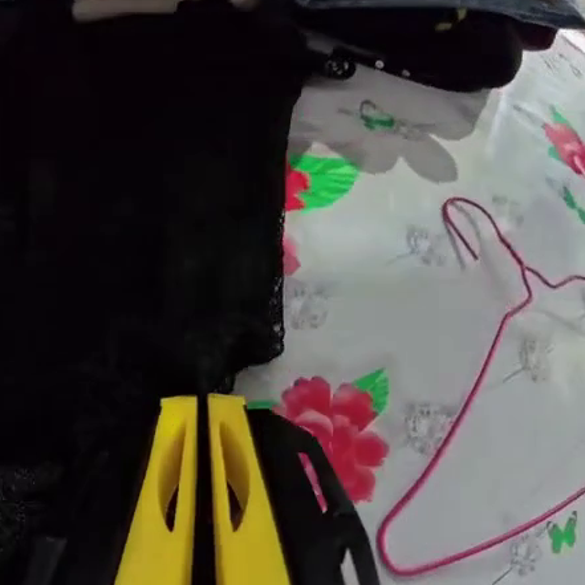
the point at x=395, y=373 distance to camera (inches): 10
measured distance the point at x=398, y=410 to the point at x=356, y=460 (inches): 2
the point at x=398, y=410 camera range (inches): 10
